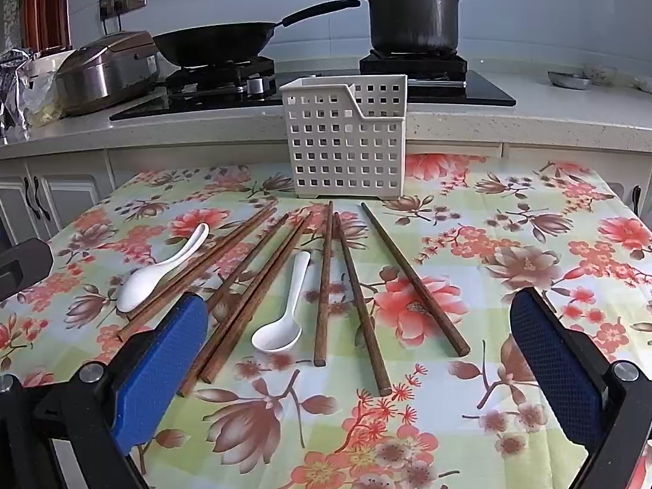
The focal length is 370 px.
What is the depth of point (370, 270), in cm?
33.1
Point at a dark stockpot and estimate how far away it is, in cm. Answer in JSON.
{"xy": [415, 10], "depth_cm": 62.3}
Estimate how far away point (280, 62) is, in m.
1.064
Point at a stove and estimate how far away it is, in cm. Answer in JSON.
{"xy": [438, 77], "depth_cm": 67.2}
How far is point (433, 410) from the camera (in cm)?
19.5
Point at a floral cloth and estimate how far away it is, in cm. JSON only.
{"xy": [283, 467], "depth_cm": 16.1}
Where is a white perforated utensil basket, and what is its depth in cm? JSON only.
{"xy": [345, 125], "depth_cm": 42.5}
